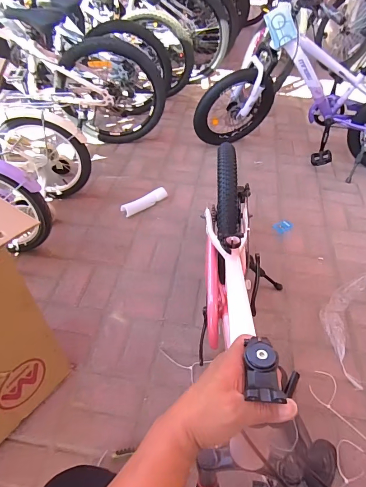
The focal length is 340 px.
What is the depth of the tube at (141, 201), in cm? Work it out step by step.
Endpoints: (120, 211), (165, 190)
Actual size ≈ 21.8 cm
Size in the image = √((165 − 120)² + (211 − 190)²) = 50 px
Depth = focal length × actual size / size in the image = 340 × 21.8 / 50 = 148.2 cm
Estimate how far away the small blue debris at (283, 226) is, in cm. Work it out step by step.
Endpoints: (274, 230), (291, 223)
Actual size ≈ 8.1 cm
Size in the image = √((291 − 274)² + (230 − 223)²) = 18 px
Depth = focal length × actual size / size in the image = 340 × 8.1 / 18 = 153.0 cm
